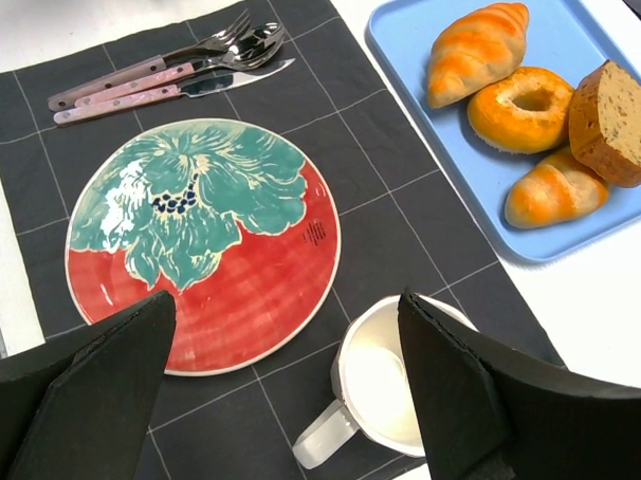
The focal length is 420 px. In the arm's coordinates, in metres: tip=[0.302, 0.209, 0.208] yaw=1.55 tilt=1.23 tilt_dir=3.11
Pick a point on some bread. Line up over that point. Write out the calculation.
Bread: at (605, 109)
Going straight down, the gripper lands at: (285, 358)
Offset right in the image ≈ 0.249 m
Offset up in the image ≈ 0.188 m
Image right, in the arm's axes = (cos(yaw), sin(yaw)) = (cos(1.55), sin(1.55)) = (0.021, 1.000)
Image up, in the arm's axes = (-sin(yaw), cos(yaw)) = (-1.000, 0.021)
Move = offset right × image right + offset up × image up = 0.249 × (0.021, 1.000) + 0.188 × (-1.000, 0.021) = (-0.183, 0.253) m
Target = tip + move = (0.302, 0.209) + (-0.183, 0.253) = (0.119, 0.462) m
Length of the move = √((-0.183)² + 0.253²) = 0.312 m
Lined up before the move (within 0.02 m)? 0.312 ≥ 0.02, so no
